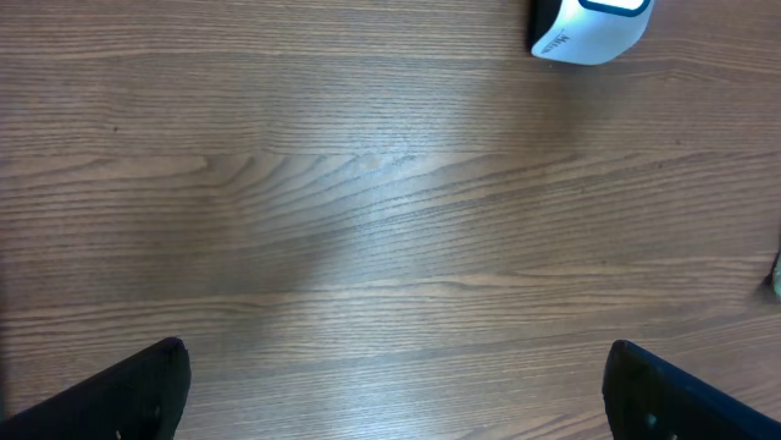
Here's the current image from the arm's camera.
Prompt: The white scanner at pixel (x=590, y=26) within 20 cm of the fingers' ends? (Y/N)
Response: N

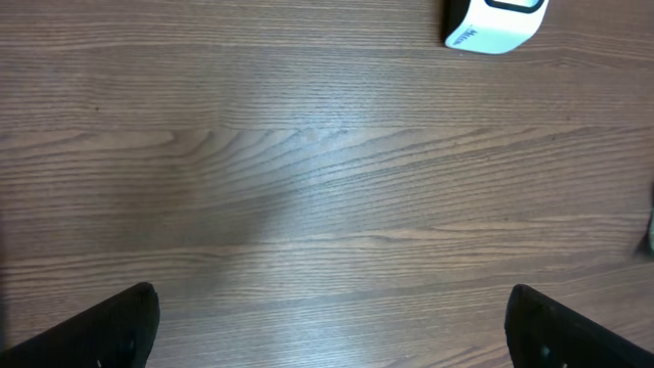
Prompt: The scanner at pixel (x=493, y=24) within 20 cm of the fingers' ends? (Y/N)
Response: N

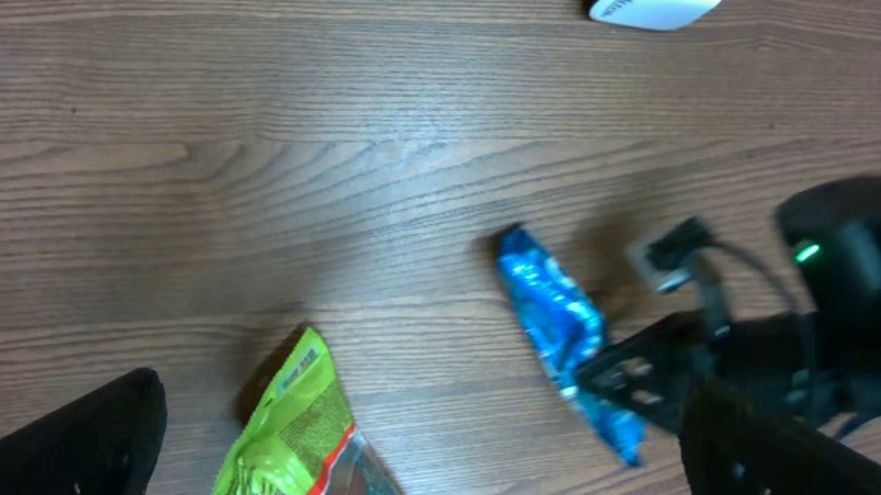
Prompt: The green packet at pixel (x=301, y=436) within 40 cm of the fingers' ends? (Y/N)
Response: Y

